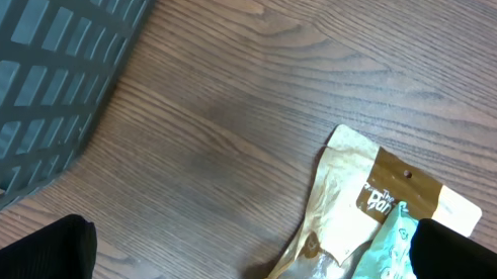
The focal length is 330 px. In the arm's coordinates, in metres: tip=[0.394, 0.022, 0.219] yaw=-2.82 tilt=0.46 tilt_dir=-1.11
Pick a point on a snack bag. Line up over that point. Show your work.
Snack bag: at (365, 180)
Spot straight below the gripper: (262, 154)
Error right in the image ≈ 0.093 m
Error up in the image ≈ -0.018 m
Image right, in the arm's axes = (cos(yaw), sin(yaw)) = (cos(-2.82), sin(-2.82)) = (-0.949, -0.316)
Image up, in the arm's axes = (-sin(yaw), cos(yaw)) = (0.316, -0.949)
Move = error right × image right + error up × image up = 0.093 × (-0.949, -0.316) + (-0.018) × (0.316, -0.949) = (-0.094, -0.012) m
Target = tip + move = (0.394, 0.022) + (-0.094, -0.012) = (0.300, 0.010) m
Distance to move = √((-0.094)² + (-0.012)²) = 0.095 m
Lined up already (within 0.02 m)? 0.095 ≥ 0.02, so no
